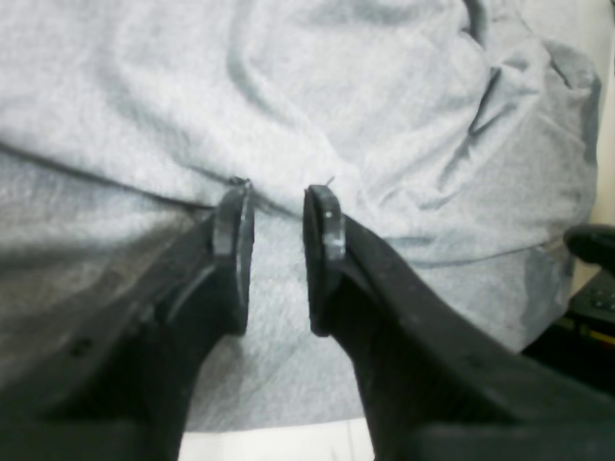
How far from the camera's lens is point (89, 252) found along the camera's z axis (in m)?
0.128

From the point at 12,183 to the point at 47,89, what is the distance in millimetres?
35

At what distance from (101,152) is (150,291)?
8.4 cm

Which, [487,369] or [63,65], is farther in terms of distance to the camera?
[63,65]

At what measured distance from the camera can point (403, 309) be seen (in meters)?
0.064

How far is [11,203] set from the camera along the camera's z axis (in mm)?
115

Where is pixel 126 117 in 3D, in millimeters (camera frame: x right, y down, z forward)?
(-69, -43, 129)

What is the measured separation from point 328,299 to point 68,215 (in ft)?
0.346

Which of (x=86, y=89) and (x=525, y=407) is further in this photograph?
(x=86, y=89)

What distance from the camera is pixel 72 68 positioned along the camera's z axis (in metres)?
0.121

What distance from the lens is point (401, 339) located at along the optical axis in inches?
2.43

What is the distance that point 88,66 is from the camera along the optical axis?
12.3cm

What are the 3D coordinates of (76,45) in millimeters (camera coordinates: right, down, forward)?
(-85, -68, 121)

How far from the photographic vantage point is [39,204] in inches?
4.70

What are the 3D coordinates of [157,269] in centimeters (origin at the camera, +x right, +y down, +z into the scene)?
(-3.2, 0.8, 7.2)

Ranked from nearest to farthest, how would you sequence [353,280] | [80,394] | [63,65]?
[80,394]
[353,280]
[63,65]

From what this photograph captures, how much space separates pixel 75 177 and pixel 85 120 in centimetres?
2.2

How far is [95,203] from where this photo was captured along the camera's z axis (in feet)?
0.421

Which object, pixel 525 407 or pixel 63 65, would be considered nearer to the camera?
pixel 525 407

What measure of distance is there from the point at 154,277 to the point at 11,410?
0.103ft

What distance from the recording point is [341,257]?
0.262 ft

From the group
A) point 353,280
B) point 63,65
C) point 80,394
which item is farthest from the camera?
point 63,65
